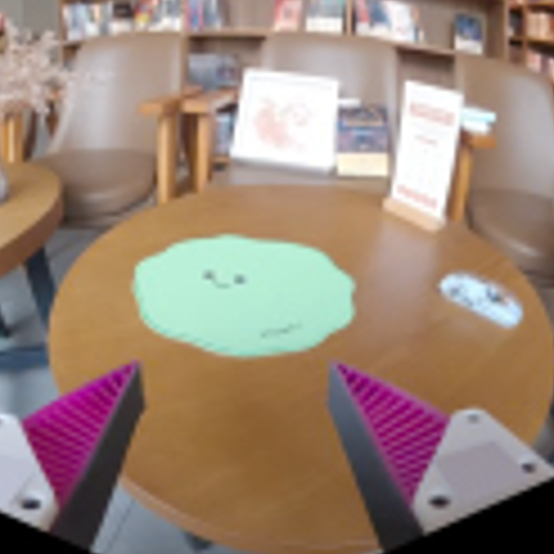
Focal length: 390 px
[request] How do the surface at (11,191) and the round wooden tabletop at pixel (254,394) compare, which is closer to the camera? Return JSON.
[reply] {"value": "round wooden tabletop at pixel (254,394)"}
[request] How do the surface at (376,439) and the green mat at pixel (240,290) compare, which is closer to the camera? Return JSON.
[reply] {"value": "surface at (376,439)"}
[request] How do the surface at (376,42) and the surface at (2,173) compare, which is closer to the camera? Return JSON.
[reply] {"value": "surface at (2,173)"}
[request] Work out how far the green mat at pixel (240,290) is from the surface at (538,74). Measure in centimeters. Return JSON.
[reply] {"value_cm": 133.2}
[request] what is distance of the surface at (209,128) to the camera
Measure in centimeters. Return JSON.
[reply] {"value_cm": 98.8}
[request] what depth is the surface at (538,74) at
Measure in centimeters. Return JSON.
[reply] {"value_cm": 101.7}
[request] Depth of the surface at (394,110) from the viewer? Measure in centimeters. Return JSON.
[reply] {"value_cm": 109.7}
